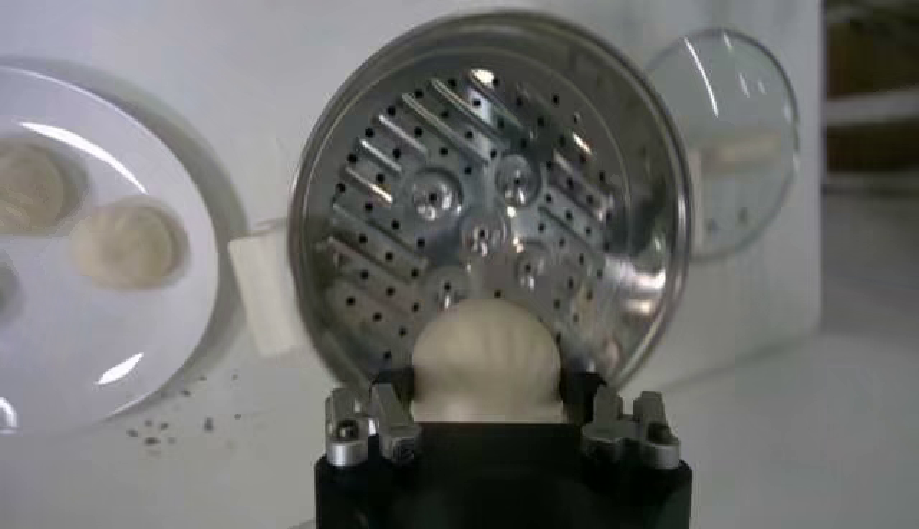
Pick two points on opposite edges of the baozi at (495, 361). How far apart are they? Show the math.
Physical size ≈ 7.1 cm
Endpoints: (413, 360), (561, 362)
Size in pixels = √((561 - 413)² + (362 - 360)²) = 148 px
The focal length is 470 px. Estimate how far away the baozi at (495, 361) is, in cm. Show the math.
Distance from the camera = focal length · physical size / size in pixels = 470 · 7.1 / 148 = 22.5 cm
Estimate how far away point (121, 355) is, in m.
0.451
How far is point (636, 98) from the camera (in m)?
0.339
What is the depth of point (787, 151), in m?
0.640
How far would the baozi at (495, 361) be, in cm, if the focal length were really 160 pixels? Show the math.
Distance from the camera = focal length · physical size / size in pixels = 160 · 7.1 / 148 = 7.7 cm
